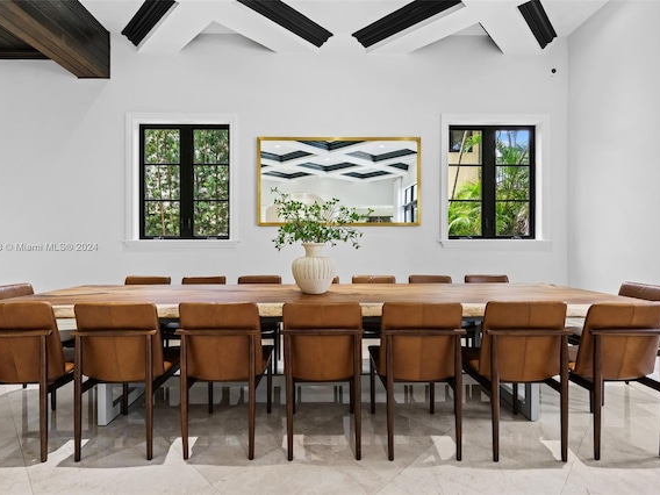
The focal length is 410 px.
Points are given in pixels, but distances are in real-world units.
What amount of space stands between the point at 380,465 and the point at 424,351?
594 mm

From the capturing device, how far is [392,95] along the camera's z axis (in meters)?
4.62

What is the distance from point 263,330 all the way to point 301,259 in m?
0.90

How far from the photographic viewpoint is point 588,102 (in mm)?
4298

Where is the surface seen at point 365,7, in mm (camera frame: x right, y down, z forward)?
(340, -2314, 3960)

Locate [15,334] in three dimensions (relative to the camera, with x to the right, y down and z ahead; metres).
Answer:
(-1.50, 0.41, 1.92)

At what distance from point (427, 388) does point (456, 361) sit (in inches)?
46.7

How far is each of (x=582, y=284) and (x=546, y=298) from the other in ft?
7.62

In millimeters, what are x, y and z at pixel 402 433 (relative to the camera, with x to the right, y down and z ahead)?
(415, 1069, 2358)

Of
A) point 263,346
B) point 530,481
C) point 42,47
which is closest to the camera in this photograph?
point 530,481

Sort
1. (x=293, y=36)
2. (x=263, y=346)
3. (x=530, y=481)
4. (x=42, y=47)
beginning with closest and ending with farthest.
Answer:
(x=530, y=481), (x=263, y=346), (x=42, y=47), (x=293, y=36)

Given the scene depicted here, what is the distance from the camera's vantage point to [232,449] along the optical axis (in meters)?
2.17

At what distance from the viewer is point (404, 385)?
3204 millimetres

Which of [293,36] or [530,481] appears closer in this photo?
[530,481]

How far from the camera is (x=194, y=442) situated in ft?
7.36

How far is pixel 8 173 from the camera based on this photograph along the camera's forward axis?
4.48m

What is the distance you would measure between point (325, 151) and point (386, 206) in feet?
3.04

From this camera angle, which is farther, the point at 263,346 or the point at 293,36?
the point at 293,36

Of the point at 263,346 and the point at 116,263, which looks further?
the point at 116,263

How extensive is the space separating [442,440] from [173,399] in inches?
72.0

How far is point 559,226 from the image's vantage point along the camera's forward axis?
4694mm

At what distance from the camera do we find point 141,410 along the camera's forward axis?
2.70m

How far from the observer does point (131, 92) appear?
4497mm
